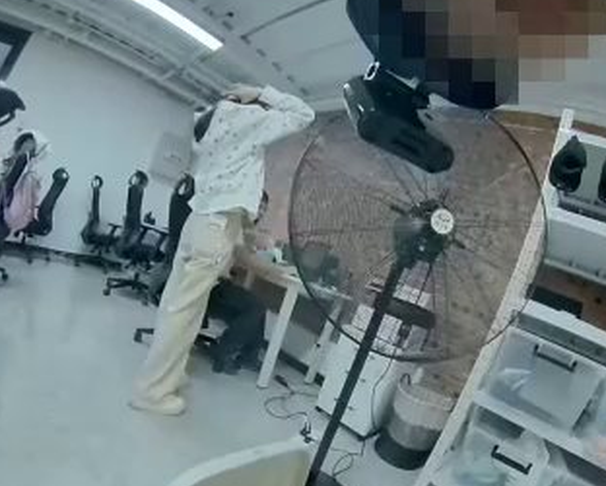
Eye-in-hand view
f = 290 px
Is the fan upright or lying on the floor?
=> The fan is standing upright on its pole.
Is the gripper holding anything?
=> No, nothing can be seen held in a gripper.
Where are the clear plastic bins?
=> On the white shelves at the right
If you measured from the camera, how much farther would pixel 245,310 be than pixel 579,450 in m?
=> 1.29 m.
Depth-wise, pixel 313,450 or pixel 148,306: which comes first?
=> Pixel 313,450.
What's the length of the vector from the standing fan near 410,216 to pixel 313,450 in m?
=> 1.11 m.
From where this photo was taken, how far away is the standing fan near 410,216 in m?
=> 0.79 m.
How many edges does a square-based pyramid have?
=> Eight edges
